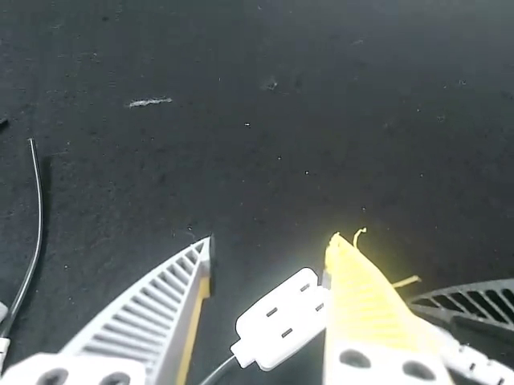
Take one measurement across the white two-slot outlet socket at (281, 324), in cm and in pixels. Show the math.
Real size ~ 3.0 cm
Opposite edges: (262, 298), (299, 349)
Size in the image = sqrt((299 - 262)**2 + (349 - 298)**2) = 63 px
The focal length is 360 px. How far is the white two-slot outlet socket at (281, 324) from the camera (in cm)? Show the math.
Depth = focal length * real size / size in the image = 360 * 3.0 / 63 = 17.1 cm
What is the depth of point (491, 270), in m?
0.223
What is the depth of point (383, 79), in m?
0.327
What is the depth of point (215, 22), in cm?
36.7
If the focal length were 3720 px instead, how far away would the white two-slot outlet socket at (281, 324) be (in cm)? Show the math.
Depth = focal length * real size / size in the image = 3720 * 3.0 / 63 = 177.1 cm
